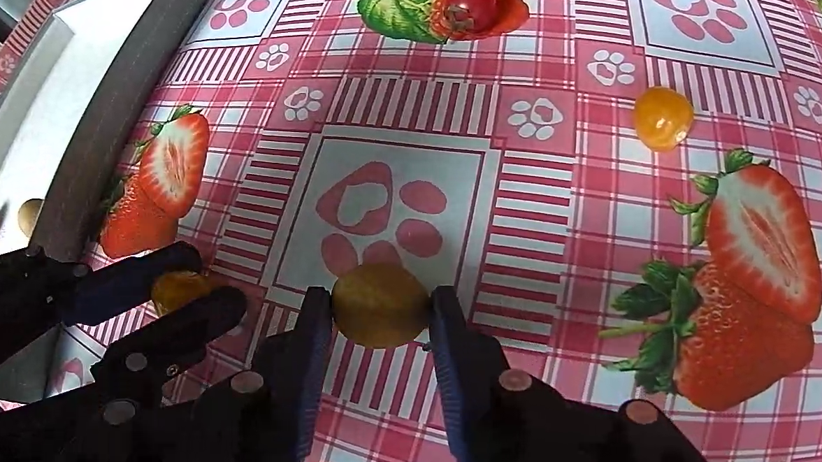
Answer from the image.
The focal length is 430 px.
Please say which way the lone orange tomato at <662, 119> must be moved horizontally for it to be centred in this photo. left
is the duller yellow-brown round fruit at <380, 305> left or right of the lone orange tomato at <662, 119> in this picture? left
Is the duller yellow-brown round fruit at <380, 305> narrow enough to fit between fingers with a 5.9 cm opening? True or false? true
